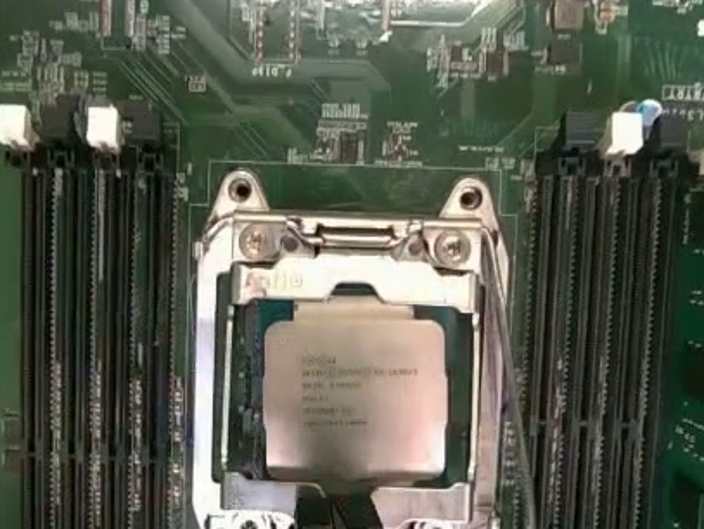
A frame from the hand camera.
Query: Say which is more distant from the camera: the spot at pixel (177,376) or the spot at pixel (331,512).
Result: spot at pixel (177,376)
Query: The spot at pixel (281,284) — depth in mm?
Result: 164
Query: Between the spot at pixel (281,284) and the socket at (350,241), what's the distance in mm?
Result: 20
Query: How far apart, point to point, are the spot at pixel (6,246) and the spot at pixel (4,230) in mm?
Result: 4
